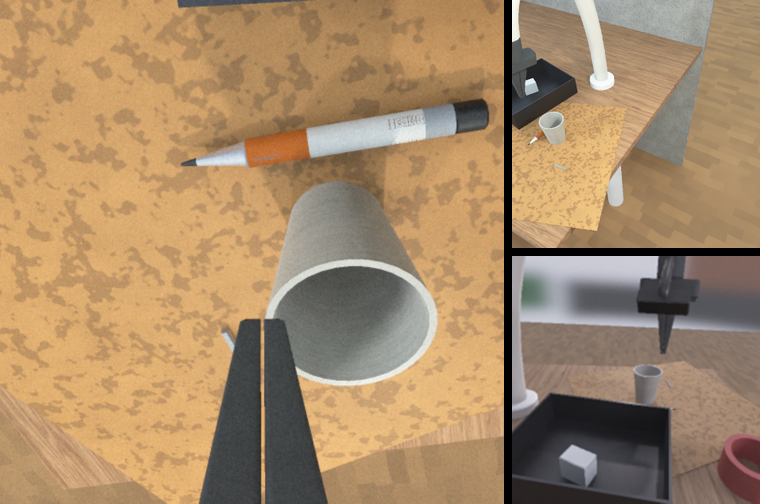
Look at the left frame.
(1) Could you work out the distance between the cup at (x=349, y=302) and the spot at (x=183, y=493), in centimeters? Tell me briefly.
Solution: Estimated: 26.1 centimetres.
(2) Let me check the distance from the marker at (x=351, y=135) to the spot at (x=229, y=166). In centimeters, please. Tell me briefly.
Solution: ~6.2 centimetres
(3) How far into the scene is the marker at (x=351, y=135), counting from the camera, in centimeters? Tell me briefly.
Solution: Its depth is about 24.2 centimetres.
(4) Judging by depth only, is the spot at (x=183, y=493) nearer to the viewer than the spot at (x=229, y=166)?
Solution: no
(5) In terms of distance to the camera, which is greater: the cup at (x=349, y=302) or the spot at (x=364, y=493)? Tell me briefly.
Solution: The spot at (x=364, y=493), it's more distant.
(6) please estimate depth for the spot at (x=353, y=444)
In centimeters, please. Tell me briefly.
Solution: Roughly 39.1 centimetres.
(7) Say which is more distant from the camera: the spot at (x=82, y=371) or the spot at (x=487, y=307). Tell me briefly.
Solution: The spot at (x=82, y=371) sits farther back.
